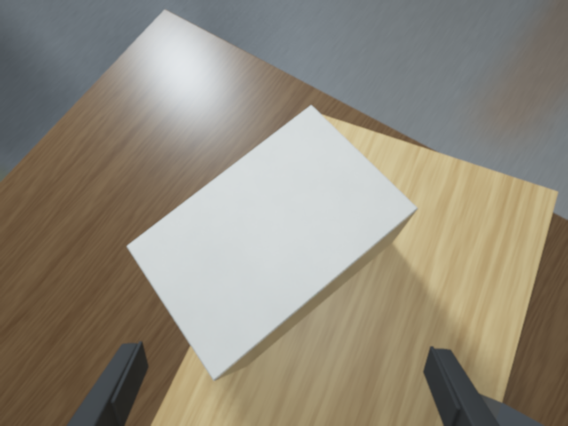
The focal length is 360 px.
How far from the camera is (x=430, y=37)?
4.172ft

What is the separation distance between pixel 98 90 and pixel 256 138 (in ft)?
0.60

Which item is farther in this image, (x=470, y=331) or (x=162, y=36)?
(x=162, y=36)

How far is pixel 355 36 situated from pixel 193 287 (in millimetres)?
1338

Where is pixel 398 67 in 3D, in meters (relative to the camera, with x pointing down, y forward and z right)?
(-0.511, 1.248, 0.402)

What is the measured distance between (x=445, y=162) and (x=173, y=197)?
0.24m

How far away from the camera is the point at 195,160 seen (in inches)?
13.20

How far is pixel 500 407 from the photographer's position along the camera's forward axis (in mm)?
211

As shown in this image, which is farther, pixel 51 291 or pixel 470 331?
pixel 51 291

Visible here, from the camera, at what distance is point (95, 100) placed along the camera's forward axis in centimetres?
37.1

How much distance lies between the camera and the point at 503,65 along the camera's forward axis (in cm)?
120.4

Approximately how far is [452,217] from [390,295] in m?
0.08

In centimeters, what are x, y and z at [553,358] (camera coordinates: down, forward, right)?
(10.3, 25.2, 19.1)

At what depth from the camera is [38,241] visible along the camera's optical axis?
32.7 centimetres

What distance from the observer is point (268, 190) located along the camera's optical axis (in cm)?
22.2

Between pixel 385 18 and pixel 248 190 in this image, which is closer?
pixel 248 190

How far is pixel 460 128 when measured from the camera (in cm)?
115.0
